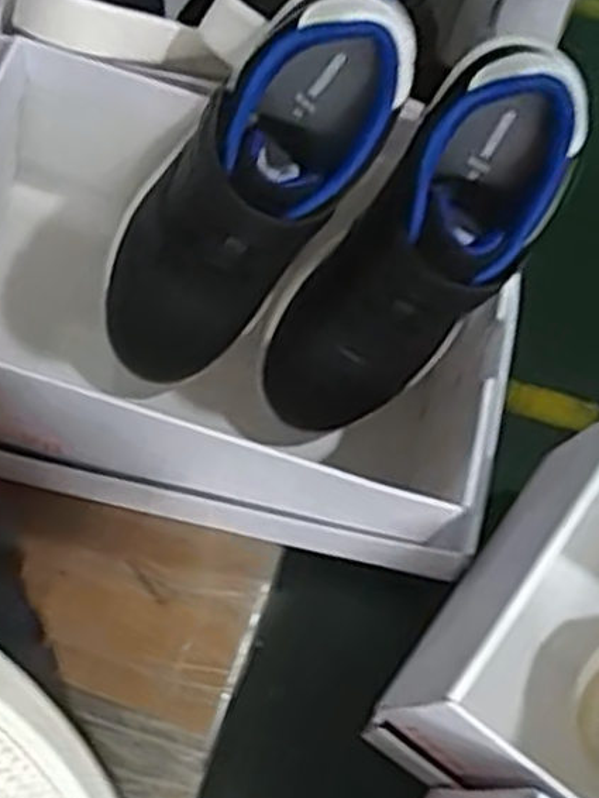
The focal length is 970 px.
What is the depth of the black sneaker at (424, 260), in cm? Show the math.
Edge pixels: (563, 53), (295, 430)
True span across the view ≈ 23.3 cm
Apparent span = sqrt((563 - 295)^2 + (430 - 53)^2) = 463 px
Depth = focal length * true span / apparent span = 970 * 23.3 / 463 = 48.8 cm
